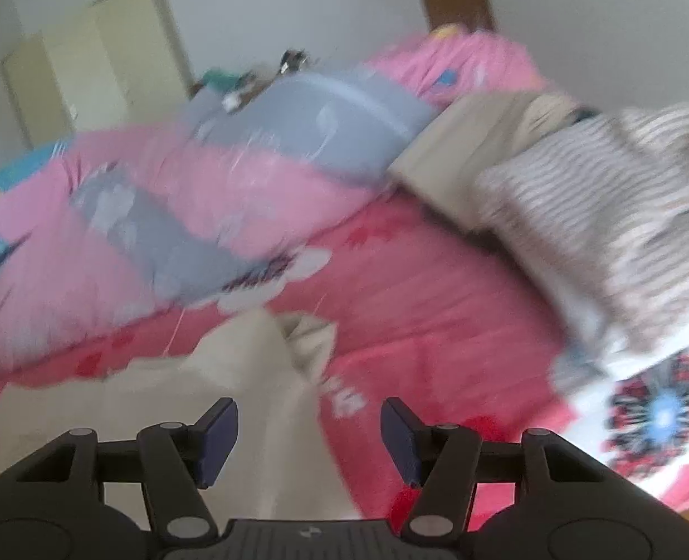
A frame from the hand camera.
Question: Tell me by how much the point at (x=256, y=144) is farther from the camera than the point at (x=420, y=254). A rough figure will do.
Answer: 3 in

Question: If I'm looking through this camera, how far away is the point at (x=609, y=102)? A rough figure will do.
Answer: 50 in

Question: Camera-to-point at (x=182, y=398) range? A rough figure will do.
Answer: 14 in

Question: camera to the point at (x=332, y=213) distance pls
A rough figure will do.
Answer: 27 in

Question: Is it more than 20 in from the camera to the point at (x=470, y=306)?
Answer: no

